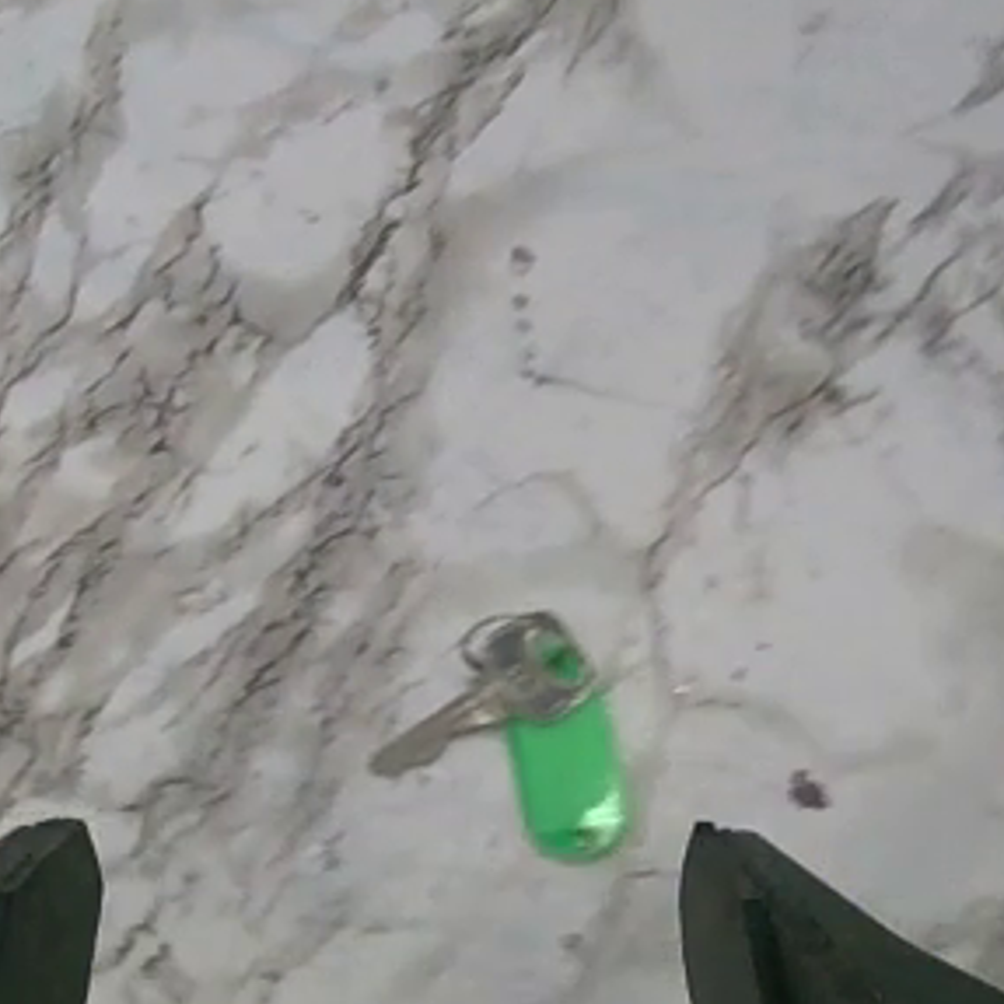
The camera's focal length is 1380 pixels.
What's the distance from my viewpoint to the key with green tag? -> 30.5 centimeters
